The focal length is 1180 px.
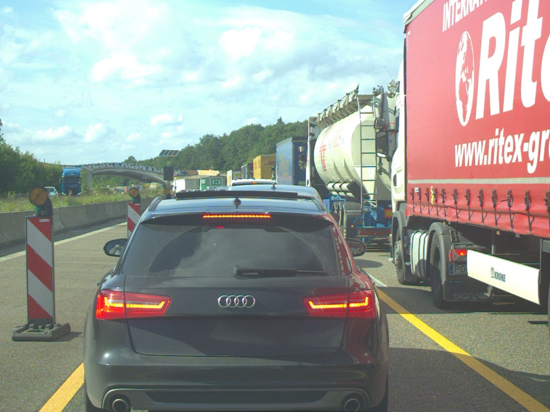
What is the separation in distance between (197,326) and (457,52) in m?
8.13

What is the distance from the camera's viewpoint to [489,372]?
9847 mm

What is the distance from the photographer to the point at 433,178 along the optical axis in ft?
51.5

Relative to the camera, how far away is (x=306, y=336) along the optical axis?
21.2 ft

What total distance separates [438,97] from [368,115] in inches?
450

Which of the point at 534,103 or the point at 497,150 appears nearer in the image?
the point at 534,103

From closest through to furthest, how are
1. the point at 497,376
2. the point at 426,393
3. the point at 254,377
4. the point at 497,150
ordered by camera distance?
the point at 254,377 < the point at 426,393 < the point at 497,376 < the point at 497,150

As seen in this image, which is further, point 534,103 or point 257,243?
point 534,103

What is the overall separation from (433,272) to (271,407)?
9.78 m

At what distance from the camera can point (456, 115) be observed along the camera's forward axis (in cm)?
1384

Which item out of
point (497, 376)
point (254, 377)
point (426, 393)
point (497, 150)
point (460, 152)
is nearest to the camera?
point (254, 377)

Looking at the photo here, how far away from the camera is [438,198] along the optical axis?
15.1 m

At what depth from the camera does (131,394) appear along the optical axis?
21.0 ft

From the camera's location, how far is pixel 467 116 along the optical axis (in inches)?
513

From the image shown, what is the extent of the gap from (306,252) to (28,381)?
353 centimetres

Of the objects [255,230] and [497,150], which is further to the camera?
[497,150]

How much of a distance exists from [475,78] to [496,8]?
1208mm

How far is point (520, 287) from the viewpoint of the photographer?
10928 mm

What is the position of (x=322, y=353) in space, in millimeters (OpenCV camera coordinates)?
(259, 802, 6431)

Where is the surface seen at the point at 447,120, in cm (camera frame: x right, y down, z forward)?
(212, -105, 1446)

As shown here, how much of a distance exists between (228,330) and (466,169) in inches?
288

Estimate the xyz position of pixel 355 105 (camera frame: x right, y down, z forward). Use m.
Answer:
(1.97, -2.46, 28.88)

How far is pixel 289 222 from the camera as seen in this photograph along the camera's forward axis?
22.3 ft
